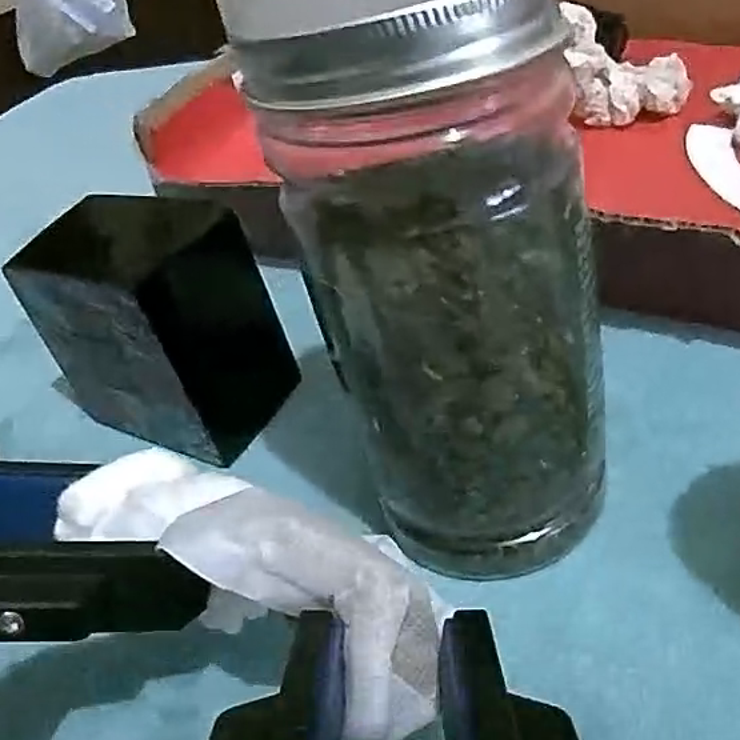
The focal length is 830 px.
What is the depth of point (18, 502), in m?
0.164
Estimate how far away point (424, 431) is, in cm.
15.8
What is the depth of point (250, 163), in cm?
33.7
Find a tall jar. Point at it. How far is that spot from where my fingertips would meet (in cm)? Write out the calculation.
Where the fingertips would meet: pixel (392, 654), depth ≈ 12.9 cm
Tall jar: pixel (418, 134), depth ≈ 11.6 cm
Forward = object depth - fingertip depth = 11.6 - 12.9 = -1.3 cm
Right of the fingertips ≈ 0.4 cm
Down from the fingertips ≈ -8.0 cm
Total distance = √(forward² + right² + down²) = √((-1.3)² + 0.4² + (-8.0)²) = 8.1 cm
